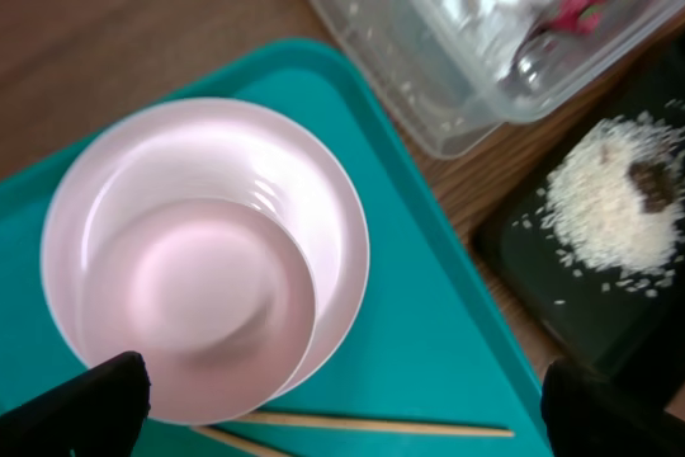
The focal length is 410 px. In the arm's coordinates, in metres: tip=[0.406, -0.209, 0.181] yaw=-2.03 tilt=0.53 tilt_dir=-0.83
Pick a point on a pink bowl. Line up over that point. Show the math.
Pink bowl: pixel (198, 298)
Where the gripper would land: (290, 294)
Error right in the image ≈ -0.057 m
Error up in the image ≈ -0.005 m
Image right, in the arm's axes = (cos(yaw), sin(yaw)) = (cos(-2.03), sin(-2.03)) = (-0.443, -0.896)
Image up, in the arm's axes = (-sin(yaw), cos(yaw)) = (0.896, -0.443)
Move = error right · image right + error up · image up = -0.057 · (-0.443, -0.896) + (-0.005) · (0.896, -0.443) = (0.021, 0.053) m
New position = tip + move = (0.406, -0.209) + (0.021, 0.053) = (0.427, -0.156) m
Distance to move = √(0.021² + 0.053²) = 0.057 m
Lined up to begin with (within 0.02 m)? 0.057 ≥ 0.02, so no
